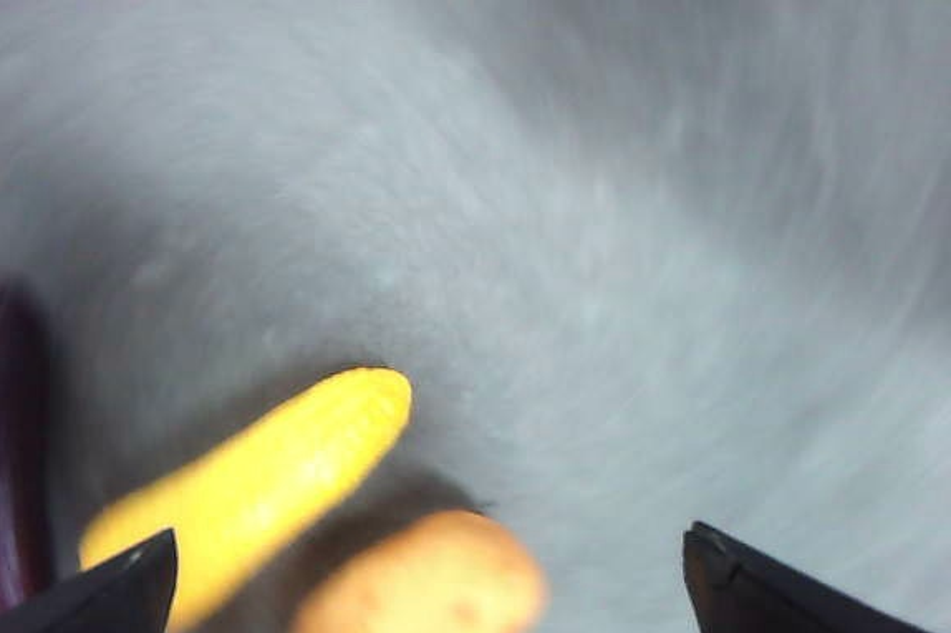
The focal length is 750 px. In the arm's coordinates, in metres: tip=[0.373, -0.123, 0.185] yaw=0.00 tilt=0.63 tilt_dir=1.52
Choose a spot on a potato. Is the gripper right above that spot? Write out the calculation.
Potato: pixel (413, 630)
Spot straight below the gripper: (423, 575)
Gap right in the picture ≈ -0.003 m
Gap up in the picture ≈ -0.017 m
Picture right, in the arm's axes = (cos(yaw), sin(yaw)) = (cos(0.00), sin(0.00)) = (1.000, 0.000)
Picture up, in the arm's axes = (-sin(yaw), cos(yaw)) = (0.000, 1.000)
Move = gap right * picture right + gap up * picture up = -0.003 * (1.000, 0.000) + (-0.017) * (0.000, 1.000) = (-0.003, -0.017) m
Goal = tip + move = (0.373, -0.123) + (-0.003, -0.017) = (0.370, -0.140) m
Distance to move = sqrt((-0.003)^2 + (-0.017)^2) = 0.017 m
Lined up (within 0.02 m)? 0.017 < 0.02, so yes
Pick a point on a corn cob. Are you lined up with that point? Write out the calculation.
Corn cob: pixel (264, 481)
Spot straight below the gripper: (423, 575)
Gap right in the picture ≈ -0.056 m
Gap up in the picture ≈ 0.034 m
Picture right, in the arm's axes = (cos(yaw), sin(yaw)) = (cos(0.00), sin(0.00)) = (1.000, 0.000)
Picture up, in the arm's axes = (-sin(yaw), cos(yaw)) = (0.000, 1.000)
Move = gap right * picture right + gap up * picture up = -0.056 * (1.000, 0.000) + 0.034 * (0.000, 1.000) = (-0.056, 0.034) m
Goal = tip + move = (0.373, -0.123) + (-0.056, 0.034) = (0.317, -0.089) m
Distance to move = sqrt((-0.056)^2 + 0.034^2) = 0.066 m
Lined up (within 0.02 m)? 0.066 >= 0.02, so no
